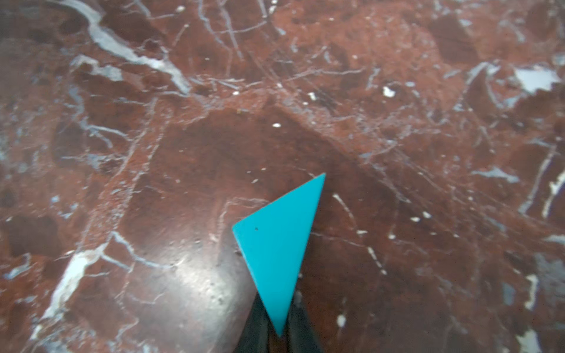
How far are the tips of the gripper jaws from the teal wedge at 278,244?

25 mm

